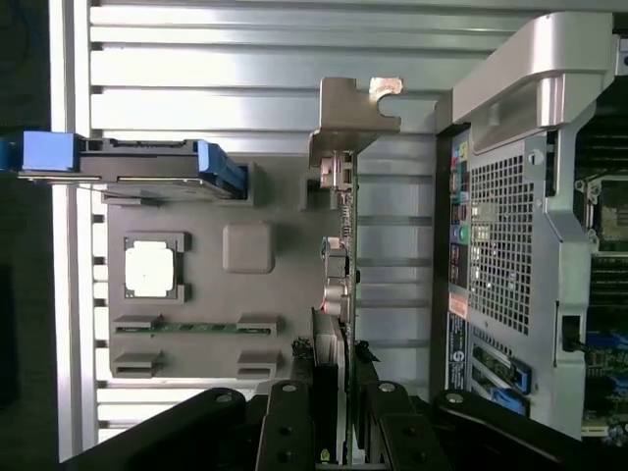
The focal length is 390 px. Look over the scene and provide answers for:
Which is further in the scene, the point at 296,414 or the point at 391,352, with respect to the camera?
the point at 391,352

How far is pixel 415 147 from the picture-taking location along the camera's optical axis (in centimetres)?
35.9

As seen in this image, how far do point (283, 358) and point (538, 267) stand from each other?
23.0cm

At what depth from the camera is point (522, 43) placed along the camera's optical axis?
20.9cm

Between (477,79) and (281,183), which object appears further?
(281,183)

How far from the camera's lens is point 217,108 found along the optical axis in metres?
0.354

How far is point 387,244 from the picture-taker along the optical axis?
1.195 feet

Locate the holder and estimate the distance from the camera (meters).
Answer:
(197, 285), 0.354 meters

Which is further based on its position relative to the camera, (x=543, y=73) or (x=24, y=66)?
(x=24, y=66)

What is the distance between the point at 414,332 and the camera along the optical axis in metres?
0.368

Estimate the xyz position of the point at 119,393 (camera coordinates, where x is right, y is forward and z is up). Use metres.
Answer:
(-0.185, 0.365, -0.147)

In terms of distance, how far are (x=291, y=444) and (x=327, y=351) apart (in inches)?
2.39

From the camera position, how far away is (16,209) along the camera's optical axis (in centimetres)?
120.6

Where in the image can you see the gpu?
(345, 235)

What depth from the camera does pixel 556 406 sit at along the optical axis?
8.00 inches

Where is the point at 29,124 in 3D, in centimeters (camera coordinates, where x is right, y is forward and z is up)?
(-88.0, 118.6, 36.0)

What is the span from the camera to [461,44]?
13.90 inches

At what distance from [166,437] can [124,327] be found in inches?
11.32

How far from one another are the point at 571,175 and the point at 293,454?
21.6 cm
